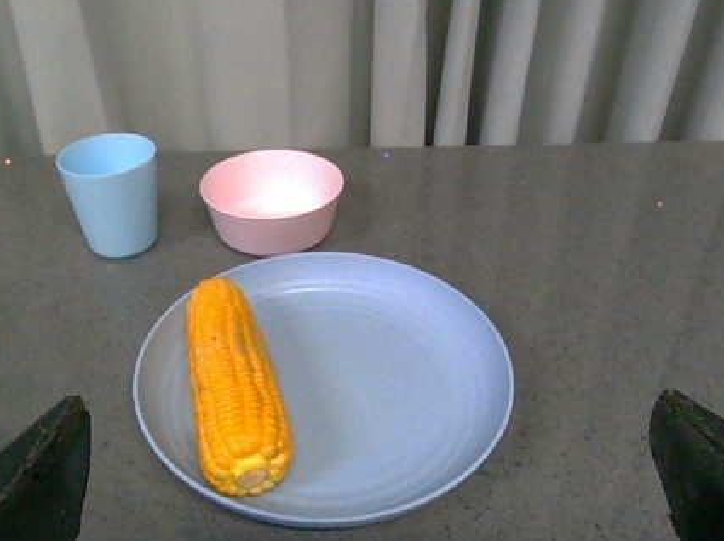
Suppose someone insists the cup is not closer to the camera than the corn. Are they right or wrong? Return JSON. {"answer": "right"}
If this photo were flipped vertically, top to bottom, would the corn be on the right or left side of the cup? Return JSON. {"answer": "right"}
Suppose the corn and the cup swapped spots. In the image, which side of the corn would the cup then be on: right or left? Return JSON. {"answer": "right"}
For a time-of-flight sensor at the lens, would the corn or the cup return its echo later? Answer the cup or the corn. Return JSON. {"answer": "the cup"}
